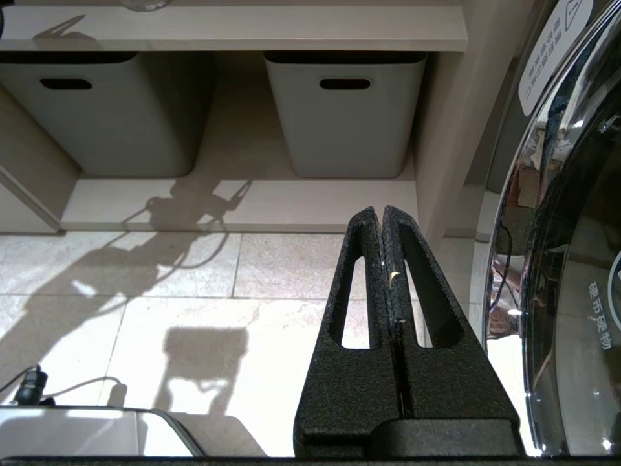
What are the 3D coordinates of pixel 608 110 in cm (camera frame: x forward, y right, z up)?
(22.0, 16.8, 6.9)

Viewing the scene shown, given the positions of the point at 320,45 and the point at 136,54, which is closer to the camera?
the point at 320,45

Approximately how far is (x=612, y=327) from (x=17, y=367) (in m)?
0.920

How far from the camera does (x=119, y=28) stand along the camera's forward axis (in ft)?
1.721

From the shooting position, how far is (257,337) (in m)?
0.783

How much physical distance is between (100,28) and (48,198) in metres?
0.454

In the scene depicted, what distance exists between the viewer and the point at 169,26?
0.521m

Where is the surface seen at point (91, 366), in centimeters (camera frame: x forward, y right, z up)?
(78.0, -39.2, -23.9)

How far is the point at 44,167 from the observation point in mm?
842

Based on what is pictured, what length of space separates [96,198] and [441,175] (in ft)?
2.334

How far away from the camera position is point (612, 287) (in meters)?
0.214

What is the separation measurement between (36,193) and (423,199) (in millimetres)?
726

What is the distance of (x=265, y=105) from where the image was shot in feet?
3.330

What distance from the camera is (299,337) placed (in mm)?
775

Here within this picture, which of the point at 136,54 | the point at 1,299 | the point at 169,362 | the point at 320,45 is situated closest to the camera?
the point at 320,45

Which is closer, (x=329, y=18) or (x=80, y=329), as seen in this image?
(x=329, y=18)

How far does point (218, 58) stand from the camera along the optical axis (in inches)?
40.38

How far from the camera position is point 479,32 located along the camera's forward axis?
1.409 feet

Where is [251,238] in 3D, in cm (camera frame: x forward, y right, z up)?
(88.7, -12.1, -1.2)

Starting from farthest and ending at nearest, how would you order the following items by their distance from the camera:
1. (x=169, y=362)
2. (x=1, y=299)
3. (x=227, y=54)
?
(x=227, y=54) > (x=1, y=299) > (x=169, y=362)

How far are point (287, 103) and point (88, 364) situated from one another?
1.918ft

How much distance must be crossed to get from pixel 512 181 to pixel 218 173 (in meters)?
0.715

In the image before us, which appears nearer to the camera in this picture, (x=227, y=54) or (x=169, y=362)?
(x=169, y=362)
